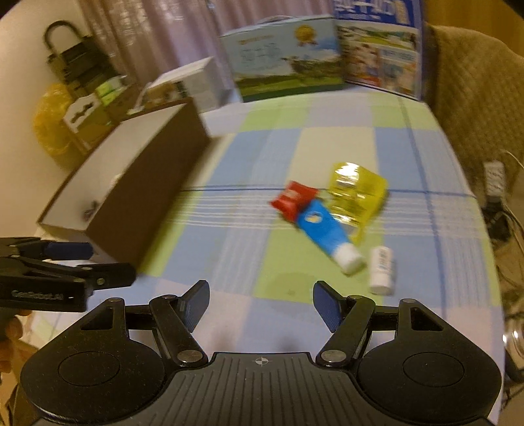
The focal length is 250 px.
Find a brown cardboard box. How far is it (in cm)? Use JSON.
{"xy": [135, 175], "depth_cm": 33.0}
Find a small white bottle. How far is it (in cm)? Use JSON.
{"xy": [383, 268], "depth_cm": 22.9}
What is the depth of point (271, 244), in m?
0.319
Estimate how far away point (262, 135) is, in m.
0.484
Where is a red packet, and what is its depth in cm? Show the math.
Position in the image: (297, 196)
Edge pixels: (284, 190), (305, 207)
Size in pixels = √((305 − 284)² + (207 − 190)²) = 27 px
Actual size ≈ 3.7 cm
Distance from the camera = focal length × actual size ÷ size in pixels = 250 × 3.7 ÷ 27 = 34.3 cm
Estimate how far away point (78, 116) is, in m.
1.117
